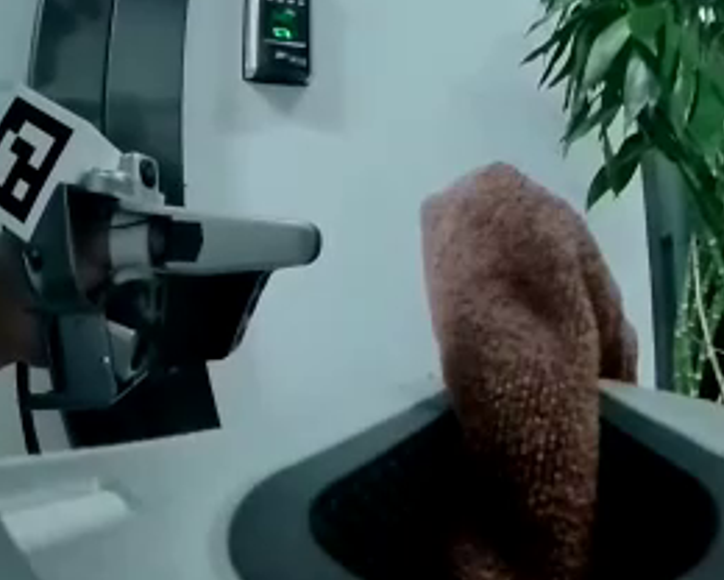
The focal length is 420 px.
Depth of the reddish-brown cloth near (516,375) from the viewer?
About 0.079 m.
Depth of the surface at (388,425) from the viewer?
About 0.088 m.
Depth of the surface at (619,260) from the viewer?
About 0.949 m.
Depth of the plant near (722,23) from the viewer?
About 0.328 m.
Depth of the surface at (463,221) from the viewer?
About 0.095 m.
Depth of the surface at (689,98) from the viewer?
About 0.355 m.
